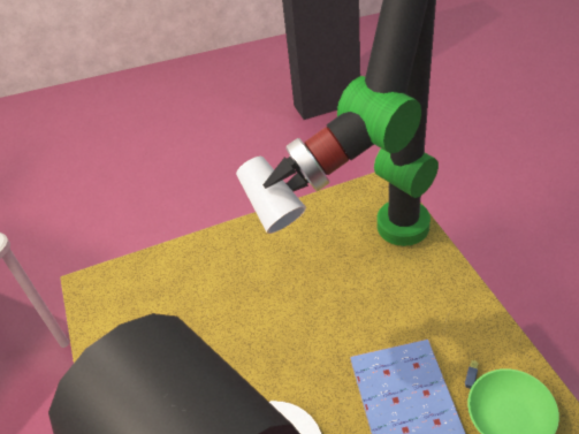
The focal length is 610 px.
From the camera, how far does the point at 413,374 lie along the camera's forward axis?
0.989 metres

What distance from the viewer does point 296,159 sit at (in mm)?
836

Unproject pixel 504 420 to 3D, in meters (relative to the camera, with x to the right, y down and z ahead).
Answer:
(0.333, 0.315, 0.925)

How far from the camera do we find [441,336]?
104.6 centimetres

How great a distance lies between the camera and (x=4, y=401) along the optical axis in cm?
181.2

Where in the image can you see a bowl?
[513,410]

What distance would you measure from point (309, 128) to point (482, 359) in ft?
5.563

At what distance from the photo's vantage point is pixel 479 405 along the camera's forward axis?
0.939 meters

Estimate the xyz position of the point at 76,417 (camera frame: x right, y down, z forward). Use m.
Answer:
(-0.113, 0.107, 0.340)

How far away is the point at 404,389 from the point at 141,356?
71.1 centimetres

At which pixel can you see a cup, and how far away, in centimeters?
(269,197), 84.6 centimeters

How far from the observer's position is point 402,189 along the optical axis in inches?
43.30

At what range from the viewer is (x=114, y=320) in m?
1.145

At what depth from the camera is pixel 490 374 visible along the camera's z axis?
3.131ft
